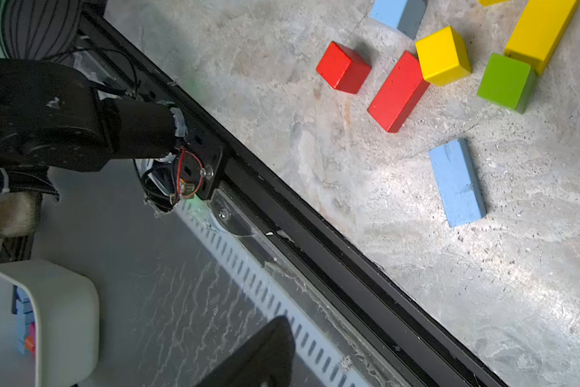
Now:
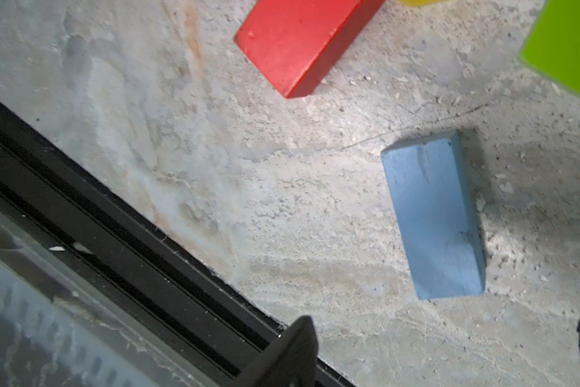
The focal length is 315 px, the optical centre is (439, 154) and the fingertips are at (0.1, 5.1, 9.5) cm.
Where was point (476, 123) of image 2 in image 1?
[473, 134]
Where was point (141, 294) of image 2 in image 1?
[307, 257]
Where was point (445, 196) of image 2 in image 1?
[458, 166]
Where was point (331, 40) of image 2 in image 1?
[406, 104]
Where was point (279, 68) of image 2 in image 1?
[384, 120]
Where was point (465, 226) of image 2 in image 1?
[469, 181]
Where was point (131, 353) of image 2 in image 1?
[298, 293]
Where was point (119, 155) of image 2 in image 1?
[307, 177]
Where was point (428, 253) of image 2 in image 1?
[452, 199]
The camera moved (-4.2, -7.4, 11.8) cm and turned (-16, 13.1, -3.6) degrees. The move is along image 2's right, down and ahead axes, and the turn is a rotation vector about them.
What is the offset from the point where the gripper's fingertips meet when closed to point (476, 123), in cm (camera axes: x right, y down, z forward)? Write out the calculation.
In image 1: (473, 134)
Lens distortion: small
Corrected for the turn = (473, 134) rotated by (16, -13.1, 3.6) degrees = (404, 41)
Disparity in y = 41 − 123 = -82 px
Pixels from centre = 41 − 154 = -113 px
Depth = (focal length × move down − pixels from centre × move ahead) / disparity = (315 × (-7.4) − (-113) × 11.8) / (-82) = (-2331 − (-1333.4)) / (-82) = -997.6 / (-82) = 12.2 cm
Right of the camera = (x − centre x) × depth / focal length = (476 − 439) × 12.2 / 315 = 1.4 cm
Down from the camera = (y − centre y) × depth / focal length = (123 − 154) × 12.2 / 315 = -1.2 cm
From the fingertips = (right, down, depth) − fingertips = (1.4, -1.2, 12.2) − (0.1, 5.1, 9.5) = (1.3, -6.3, 2.7) cm
Between the fingers? no
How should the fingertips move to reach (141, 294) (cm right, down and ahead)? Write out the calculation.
In image 1: (307, 257)
Lens distortion: small
Corrected for the turn = (307, 257) rotated by (16, -13.1, 3.6) degrees = (217, 161)
Disparity in y = 161 − 294 = -133 px
Pixels from centre = 161 − 154 = 7 px
Depth = (focal length × move down − pixels from centre × move ahead) / disparity = (315 × (-7.4) − 7 × 11.8) / (-133) = (-2331 − 82.6) / (-133) = -2413.6 / (-133) = 18.1 cm
Right of the camera ≈ -17.3 cm
Down from the camera ≈ 7.6 cm
From the fingertips = (right, down, depth) − fingertips = (-17.3, 7.6, 18.1) − (0.1, 5.1, 9.5) = (-17.4, 2.5, 8.6) cm
Between the fingers? no
